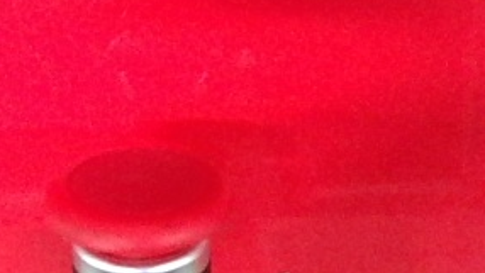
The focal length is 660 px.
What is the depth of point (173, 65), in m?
0.172
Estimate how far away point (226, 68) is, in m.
0.172
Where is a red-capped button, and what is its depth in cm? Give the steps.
Location: (138, 206)
Opposite edges: (50, 206), (221, 206)
Apparent size = 221 - 50 = 171 px
Actual size ≈ 3.6 cm
Depth = focal length · actual size / apparent size = 660 · 3.6 / 171 = 13.9 cm
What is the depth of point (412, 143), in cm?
18.0
